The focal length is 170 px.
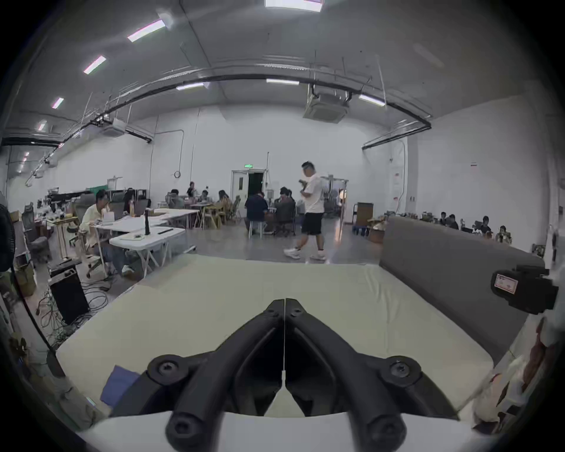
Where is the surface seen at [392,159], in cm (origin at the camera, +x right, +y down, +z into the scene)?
(552.5, -338.3, 683.0)

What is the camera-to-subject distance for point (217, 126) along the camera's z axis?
252.28 inches

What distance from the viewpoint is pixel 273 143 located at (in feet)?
22.073

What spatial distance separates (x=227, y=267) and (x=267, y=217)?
115.66 inches

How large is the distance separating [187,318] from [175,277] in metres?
0.483

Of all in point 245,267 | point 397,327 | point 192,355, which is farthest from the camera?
point 245,267

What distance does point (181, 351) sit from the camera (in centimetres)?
46.0

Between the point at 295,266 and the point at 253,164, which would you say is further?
the point at 253,164

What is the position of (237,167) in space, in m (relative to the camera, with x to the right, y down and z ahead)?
(-1.963, -2.575, 6.826)

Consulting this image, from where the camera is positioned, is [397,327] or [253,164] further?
[253,164]

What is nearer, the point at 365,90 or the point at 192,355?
the point at 192,355

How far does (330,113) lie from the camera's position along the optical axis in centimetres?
349.4

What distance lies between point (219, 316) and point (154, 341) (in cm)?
35.3

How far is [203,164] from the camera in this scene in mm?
6687

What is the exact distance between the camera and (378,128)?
6577 millimetres

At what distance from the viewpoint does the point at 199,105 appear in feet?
19.712

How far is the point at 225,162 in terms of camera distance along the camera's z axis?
6.753m

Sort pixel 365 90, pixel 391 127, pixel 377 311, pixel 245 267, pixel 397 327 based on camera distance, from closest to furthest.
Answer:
1. pixel 397 327
2. pixel 377 311
3. pixel 245 267
4. pixel 365 90
5. pixel 391 127

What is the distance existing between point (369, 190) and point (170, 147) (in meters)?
9.921

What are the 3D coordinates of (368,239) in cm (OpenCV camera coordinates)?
(275.9, 41.6, 496.1)

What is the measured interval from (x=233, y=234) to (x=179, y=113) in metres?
7.224

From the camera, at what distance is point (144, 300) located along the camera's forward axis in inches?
27.02

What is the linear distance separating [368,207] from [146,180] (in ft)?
33.569
